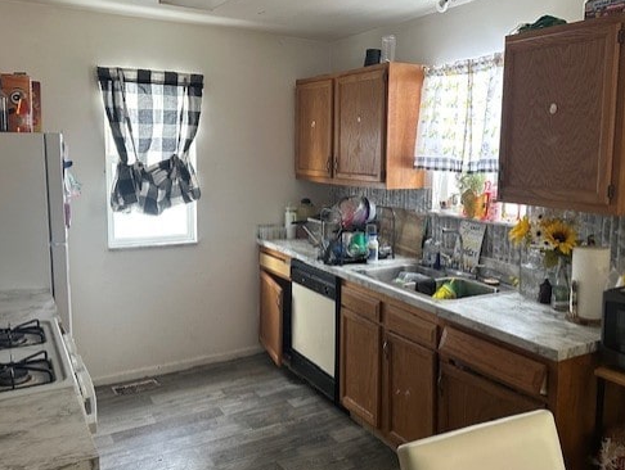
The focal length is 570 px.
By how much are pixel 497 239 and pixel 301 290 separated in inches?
50.5

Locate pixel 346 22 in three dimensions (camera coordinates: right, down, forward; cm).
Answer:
(22, -138, 365)

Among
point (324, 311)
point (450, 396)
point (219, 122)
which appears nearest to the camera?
point (450, 396)

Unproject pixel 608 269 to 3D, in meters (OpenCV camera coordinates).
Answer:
(1.15, 0.13, 2.18)

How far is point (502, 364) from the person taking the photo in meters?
2.15

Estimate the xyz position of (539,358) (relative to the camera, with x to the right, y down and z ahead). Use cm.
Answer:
(81, 44, 201)

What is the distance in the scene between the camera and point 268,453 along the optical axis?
2.99 metres

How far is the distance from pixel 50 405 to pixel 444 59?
2643 mm

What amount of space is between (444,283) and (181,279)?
195 centimetres

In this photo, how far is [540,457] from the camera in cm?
128

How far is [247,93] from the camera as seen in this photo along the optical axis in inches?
161

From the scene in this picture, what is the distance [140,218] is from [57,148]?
1.19 meters

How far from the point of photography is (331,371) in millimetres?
3405

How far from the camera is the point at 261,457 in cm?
295

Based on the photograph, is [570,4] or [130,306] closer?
[570,4]

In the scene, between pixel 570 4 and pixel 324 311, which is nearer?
pixel 570 4

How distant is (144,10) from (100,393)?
7.88 ft

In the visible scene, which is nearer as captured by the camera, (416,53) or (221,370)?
(416,53)

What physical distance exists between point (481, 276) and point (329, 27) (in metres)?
1.98

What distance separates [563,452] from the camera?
201 cm

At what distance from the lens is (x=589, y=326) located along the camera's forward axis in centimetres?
217

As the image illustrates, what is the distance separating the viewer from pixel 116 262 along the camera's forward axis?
152 inches

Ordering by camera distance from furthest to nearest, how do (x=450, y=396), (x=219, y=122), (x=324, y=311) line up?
(x=219, y=122) > (x=324, y=311) > (x=450, y=396)
